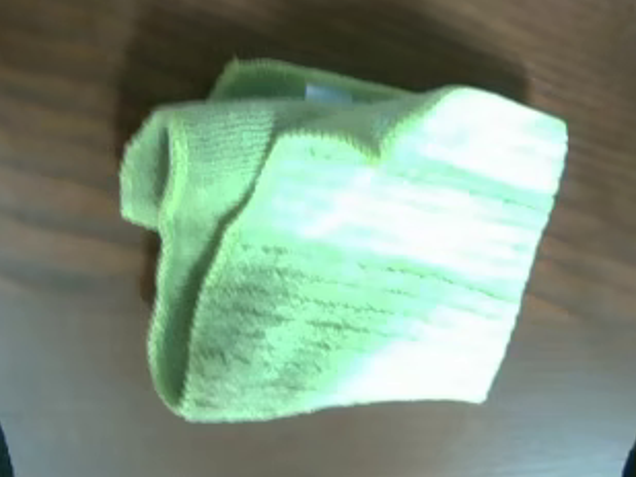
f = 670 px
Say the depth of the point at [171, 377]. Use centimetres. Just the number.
21.3
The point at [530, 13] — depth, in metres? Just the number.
0.297
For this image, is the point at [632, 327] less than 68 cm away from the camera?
Yes
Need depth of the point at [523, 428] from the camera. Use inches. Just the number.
13.9
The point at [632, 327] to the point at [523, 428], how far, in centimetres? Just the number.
9.3
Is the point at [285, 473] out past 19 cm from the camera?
Yes
